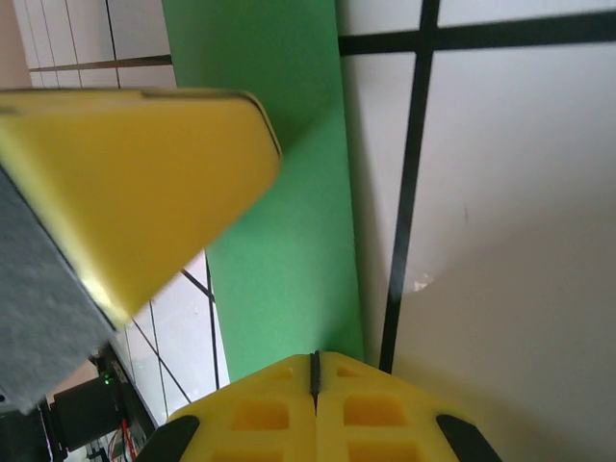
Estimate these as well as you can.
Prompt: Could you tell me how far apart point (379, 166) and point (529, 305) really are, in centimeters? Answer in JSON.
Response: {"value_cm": 4.0}

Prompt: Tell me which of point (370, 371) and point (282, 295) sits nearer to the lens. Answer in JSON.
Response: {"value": "point (370, 371)"}

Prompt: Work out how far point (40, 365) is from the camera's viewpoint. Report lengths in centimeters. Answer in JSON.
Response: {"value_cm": 6.5}

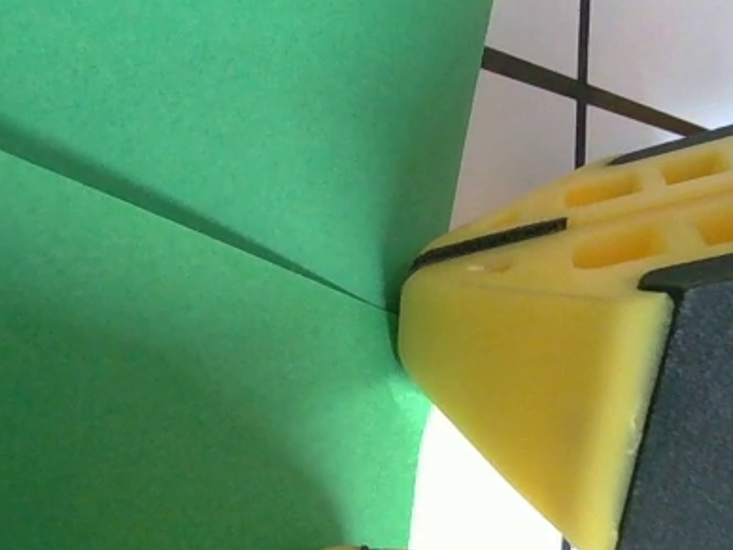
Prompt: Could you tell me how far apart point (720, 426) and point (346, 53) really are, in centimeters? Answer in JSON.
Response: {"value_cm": 6.6}

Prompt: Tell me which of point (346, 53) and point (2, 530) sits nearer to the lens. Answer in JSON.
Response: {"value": "point (2, 530)"}

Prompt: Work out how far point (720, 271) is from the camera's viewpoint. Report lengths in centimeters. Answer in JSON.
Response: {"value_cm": 7.2}

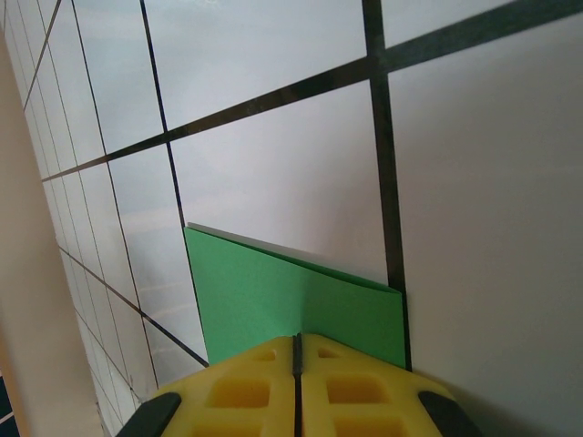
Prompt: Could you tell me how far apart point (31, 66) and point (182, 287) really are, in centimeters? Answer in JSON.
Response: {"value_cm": 35.5}

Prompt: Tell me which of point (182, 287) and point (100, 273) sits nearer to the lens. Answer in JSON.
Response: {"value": "point (182, 287)"}

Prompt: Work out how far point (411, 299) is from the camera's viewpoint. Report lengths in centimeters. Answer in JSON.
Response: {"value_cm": 6.8}

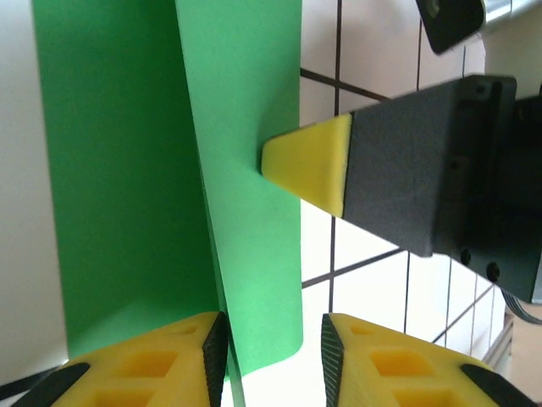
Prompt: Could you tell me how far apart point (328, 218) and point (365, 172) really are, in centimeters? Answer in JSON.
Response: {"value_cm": 6.6}

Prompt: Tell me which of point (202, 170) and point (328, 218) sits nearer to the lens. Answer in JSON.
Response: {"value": "point (202, 170)"}

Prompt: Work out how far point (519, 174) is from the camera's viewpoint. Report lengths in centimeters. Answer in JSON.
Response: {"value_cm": 10.3}

